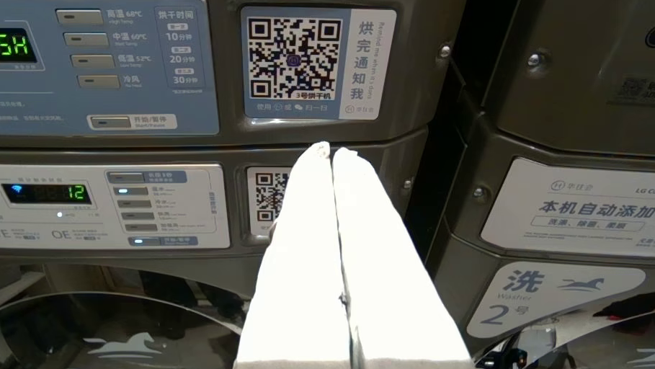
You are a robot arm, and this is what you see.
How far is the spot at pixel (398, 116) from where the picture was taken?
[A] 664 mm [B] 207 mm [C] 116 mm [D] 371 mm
D
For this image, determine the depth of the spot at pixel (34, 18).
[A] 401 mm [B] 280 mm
B
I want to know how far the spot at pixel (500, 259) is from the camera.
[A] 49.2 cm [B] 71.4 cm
A
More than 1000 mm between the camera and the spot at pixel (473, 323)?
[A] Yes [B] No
B
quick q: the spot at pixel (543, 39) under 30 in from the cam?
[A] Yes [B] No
A
